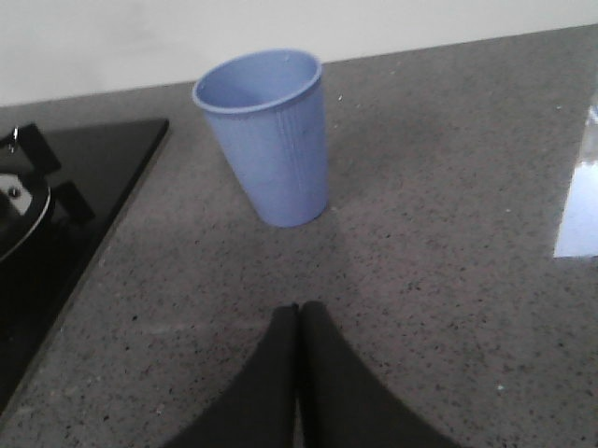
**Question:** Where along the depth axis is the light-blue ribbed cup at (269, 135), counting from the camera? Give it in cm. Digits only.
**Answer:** 27.3

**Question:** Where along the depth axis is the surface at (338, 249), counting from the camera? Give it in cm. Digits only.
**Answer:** 30.8

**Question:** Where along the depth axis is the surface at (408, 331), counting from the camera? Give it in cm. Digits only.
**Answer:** 25.3

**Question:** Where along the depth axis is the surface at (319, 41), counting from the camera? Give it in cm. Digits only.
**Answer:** 52.2

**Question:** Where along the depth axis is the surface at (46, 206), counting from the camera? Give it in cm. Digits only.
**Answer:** 39.0

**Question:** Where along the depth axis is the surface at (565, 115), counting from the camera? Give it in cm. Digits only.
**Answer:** 37.5

